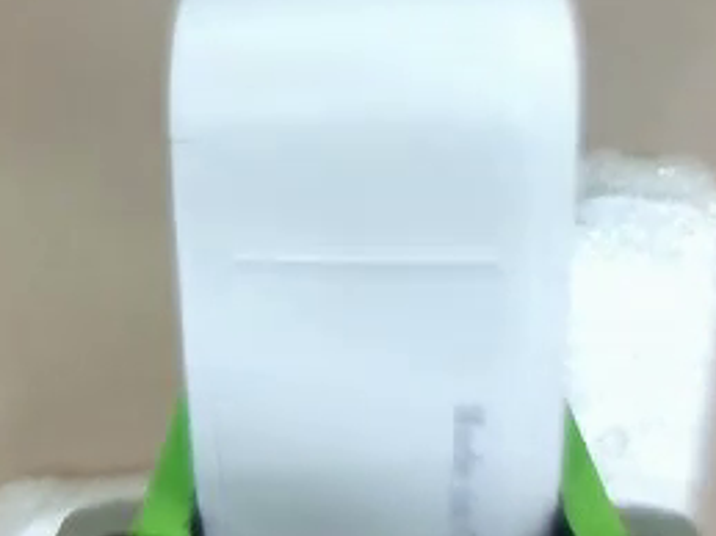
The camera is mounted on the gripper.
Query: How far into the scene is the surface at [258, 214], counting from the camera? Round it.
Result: about 11 cm
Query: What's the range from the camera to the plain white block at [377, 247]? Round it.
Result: about 11 cm
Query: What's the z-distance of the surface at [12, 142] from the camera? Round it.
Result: about 47 cm
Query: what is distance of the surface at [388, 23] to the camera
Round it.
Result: about 10 cm
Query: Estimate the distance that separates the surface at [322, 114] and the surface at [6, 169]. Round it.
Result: about 41 cm
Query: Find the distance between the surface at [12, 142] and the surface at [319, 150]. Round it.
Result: about 41 cm
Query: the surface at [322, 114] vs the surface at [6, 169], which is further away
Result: the surface at [6, 169]
